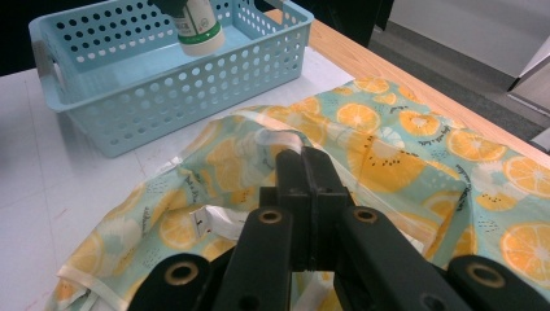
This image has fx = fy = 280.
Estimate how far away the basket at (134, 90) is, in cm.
29.0
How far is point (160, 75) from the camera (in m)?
0.271
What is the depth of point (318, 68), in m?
0.414
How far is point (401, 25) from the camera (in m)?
1.699
